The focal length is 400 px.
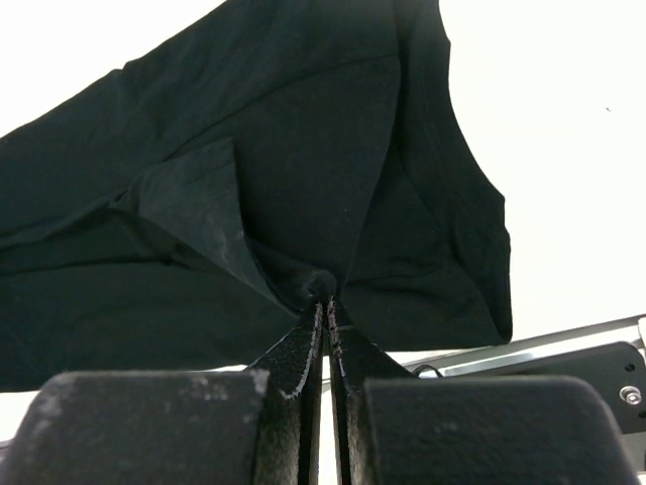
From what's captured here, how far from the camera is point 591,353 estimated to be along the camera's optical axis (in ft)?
0.956

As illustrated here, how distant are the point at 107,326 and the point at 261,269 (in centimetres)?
22.3

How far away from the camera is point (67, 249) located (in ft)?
1.287

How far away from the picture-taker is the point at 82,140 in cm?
34.8

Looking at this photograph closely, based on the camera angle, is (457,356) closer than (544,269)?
No

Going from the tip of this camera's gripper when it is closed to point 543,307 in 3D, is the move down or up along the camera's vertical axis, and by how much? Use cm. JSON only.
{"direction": "down", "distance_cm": 2.6}

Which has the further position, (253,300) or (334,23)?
(253,300)

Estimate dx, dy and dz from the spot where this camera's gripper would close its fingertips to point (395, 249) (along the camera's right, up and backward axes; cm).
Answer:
(5.0, 1.8, -15.1)

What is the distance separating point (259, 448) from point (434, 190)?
0.268 metres

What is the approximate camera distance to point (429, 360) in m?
0.333

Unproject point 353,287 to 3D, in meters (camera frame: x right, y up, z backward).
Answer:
(0.018, -0.031, -0.316)

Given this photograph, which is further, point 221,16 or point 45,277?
point 45,277

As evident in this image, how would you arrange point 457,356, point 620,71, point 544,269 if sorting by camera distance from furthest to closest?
point 457,356, point 544,269, point 620,71

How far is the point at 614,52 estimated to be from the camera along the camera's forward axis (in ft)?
0.789

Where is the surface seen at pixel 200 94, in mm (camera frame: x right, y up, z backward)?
(-103, 121, -309)

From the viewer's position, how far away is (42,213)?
384 millimetres

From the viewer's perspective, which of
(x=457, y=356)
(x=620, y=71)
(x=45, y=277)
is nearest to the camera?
(x=620, y=71)

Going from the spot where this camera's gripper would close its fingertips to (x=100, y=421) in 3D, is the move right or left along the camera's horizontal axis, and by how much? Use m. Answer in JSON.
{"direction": "left", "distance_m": 0.017}

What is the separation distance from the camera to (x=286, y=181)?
0.988ft

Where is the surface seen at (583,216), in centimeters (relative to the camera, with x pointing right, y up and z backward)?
(17.3, 2.2, -26.9)

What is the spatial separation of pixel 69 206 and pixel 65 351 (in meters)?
0.172

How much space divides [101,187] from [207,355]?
7.23 inches

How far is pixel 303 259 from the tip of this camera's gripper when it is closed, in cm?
15.9

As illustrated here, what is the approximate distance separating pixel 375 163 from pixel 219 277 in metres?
0.173

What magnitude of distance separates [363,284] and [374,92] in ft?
0.465

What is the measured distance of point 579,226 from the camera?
272 millimetres

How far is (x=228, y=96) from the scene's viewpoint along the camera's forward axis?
0.985 ft
